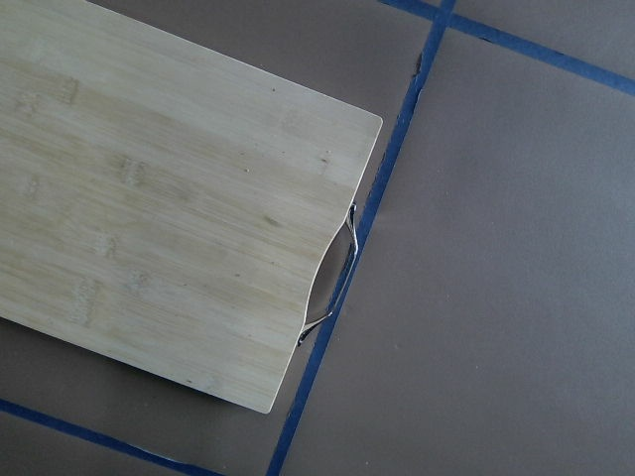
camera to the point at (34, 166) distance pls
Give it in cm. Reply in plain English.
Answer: The range from the camera to the point at (34, 166) is 33.4 centimeters.
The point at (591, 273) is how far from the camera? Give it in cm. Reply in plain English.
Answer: The distance between the lens and the point at (591, 273) is 35.6 centimeters.
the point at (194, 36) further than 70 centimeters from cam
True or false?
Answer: False
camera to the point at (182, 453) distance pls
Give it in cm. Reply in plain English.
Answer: In this image, the depth of the point at (182, 453) is roughly 36.8 centimeters.
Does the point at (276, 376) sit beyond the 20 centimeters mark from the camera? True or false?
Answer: True
